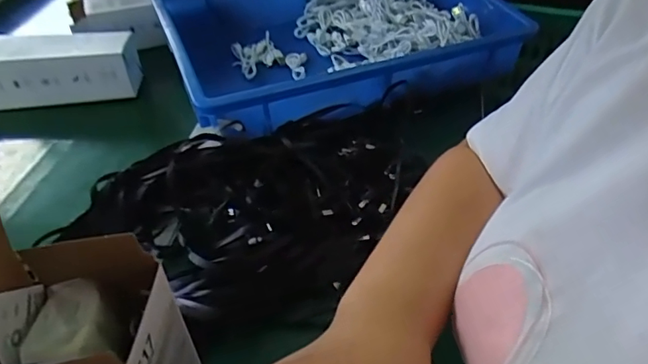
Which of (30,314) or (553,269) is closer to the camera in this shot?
(553,269)

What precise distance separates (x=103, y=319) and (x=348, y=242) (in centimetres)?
25.6

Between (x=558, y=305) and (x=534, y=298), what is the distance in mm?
12

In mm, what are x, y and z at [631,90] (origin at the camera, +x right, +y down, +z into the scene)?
(139, -41, 219)

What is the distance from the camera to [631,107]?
0.22 meters

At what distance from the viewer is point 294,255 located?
0.46m

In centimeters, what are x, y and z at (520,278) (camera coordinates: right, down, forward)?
(9.1, 4.5, 23.0)

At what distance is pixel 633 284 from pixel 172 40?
1.893 ft

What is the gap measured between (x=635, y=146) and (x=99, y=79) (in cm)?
60.9

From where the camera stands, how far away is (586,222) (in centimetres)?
21.3

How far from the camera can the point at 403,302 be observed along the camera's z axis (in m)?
0.27

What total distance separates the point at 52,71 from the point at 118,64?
7.3 centimetres

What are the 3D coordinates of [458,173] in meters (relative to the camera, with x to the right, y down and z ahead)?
(0.103, -0.006, 0.382)

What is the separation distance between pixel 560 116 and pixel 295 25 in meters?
0.56

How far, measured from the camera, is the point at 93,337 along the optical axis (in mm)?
246

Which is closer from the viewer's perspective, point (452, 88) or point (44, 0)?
point (452, 88)

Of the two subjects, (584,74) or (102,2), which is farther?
(102,2)

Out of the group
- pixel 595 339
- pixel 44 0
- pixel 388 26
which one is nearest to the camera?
pixel 595 339

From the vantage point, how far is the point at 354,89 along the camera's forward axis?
0.58m

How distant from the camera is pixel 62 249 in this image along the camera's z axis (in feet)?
0.82

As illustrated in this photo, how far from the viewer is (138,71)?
2.217 ft

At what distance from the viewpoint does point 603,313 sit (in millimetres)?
197

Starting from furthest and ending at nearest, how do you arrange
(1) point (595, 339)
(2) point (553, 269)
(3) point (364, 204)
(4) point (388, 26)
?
1. (4) point (388, 26)
2. (3) point (364, 204)
3. (2) point (553, 269)
4. (1) point (595, 339)
